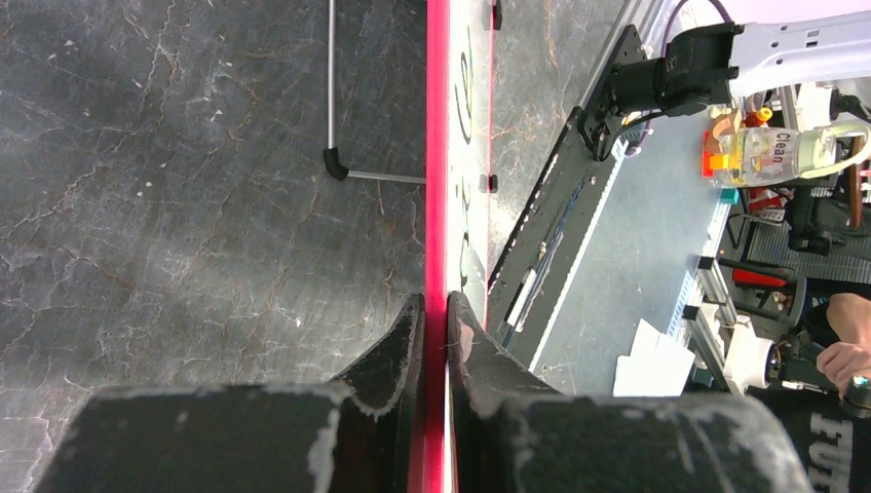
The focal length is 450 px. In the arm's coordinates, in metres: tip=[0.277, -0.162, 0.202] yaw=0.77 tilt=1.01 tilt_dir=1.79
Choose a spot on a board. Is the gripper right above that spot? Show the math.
Board: at (446, 207)
Where the gripper would land: (252, 260)
Offset right in the picture ≈ -0.015 m (measured parallel to the ground, though from here the point appears right of the landing spot)
Offset up in the picture ≈ 0.031 m
Picture right, in the arm's axes = (cos(yaw), sin(yaw)) = (cos(0.77), sin(0.77)) = (0.718, 0.696)
Picture up, in the arm's axes = (-sin(yaw), cos(yaw)) = (-0.696, 0.718)
Move = offset right × picture right + offset up × picture up = -0.015 × (0.718, 0.696) + 0.031 × (-0.696, 0.718) = (-0.032, 0.012) m
Goal = tip + move = (0.277, -0.162) + (-0.032, 0.012) = (0.245, -0.150) m
Length of the move = √((-0.032)² + 0.012²) = 0.034 m
Lined up (within 0.02 m)? 0.034 ≥ 0.02, so no
